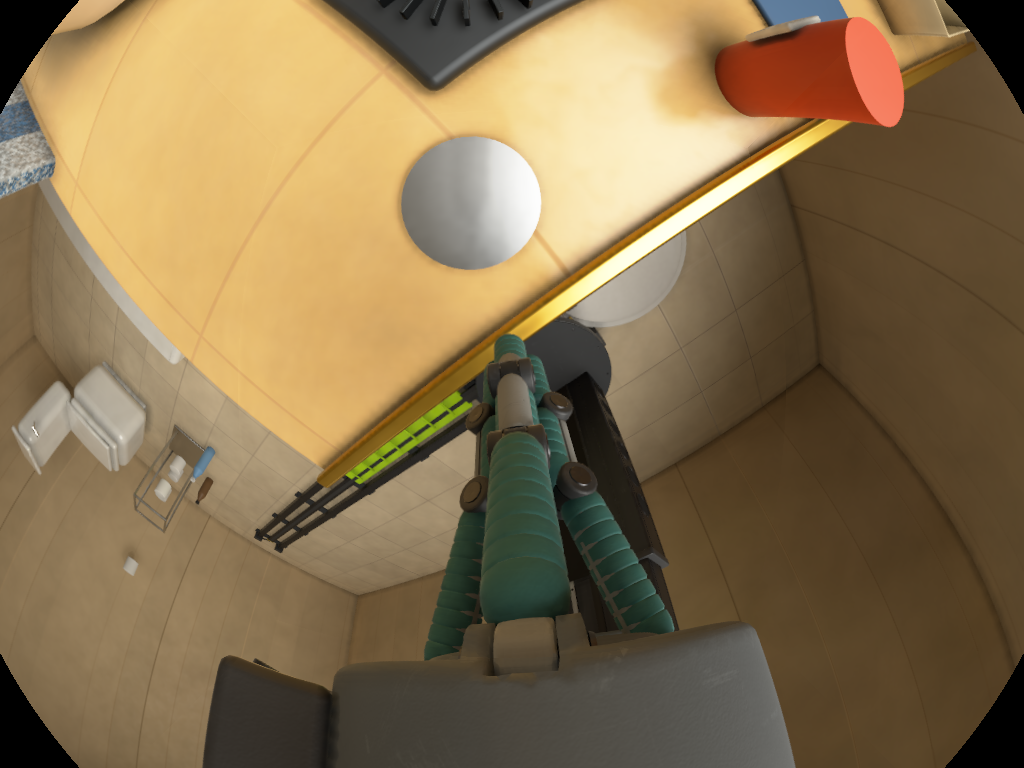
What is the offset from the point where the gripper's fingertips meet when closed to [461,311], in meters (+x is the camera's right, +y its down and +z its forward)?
(-0.037, -0.047, 0.074)

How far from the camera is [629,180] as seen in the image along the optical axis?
0.646 ft

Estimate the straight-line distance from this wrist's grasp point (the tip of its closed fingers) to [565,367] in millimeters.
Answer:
899

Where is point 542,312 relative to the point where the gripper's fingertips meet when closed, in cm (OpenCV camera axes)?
(2.1, -4.3, 6.1)

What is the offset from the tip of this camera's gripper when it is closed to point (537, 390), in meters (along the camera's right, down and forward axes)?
(0.011, 0.009, -0.021)

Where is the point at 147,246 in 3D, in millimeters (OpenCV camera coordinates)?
(-339, -128, 177)

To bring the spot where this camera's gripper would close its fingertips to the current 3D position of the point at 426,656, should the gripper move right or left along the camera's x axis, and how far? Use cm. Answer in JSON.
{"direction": "left", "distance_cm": 2.7}

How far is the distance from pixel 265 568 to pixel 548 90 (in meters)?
3.482

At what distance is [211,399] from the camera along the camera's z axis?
1.352 meters

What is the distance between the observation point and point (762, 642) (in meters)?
0.867

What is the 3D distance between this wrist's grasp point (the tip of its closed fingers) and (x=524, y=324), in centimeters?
7.5

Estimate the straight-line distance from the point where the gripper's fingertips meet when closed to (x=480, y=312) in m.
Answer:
0.091

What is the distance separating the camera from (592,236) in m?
0.221

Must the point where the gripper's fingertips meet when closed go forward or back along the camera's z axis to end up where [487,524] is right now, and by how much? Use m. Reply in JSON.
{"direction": "back", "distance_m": 0.108}

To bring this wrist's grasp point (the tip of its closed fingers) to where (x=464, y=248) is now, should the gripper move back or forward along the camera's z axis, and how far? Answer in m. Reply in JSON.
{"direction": "forward", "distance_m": 0.041}

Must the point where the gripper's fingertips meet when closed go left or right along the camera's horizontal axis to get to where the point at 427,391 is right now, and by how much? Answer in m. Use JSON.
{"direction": "left", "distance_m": 0.068}

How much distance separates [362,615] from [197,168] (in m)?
3.556

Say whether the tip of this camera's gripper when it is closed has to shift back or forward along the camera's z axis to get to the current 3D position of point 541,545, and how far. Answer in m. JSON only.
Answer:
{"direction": "back", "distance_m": 0.120}

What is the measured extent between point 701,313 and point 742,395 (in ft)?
1.974

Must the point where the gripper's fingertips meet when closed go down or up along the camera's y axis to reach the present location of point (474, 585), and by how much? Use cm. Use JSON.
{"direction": "down", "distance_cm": 7.0}
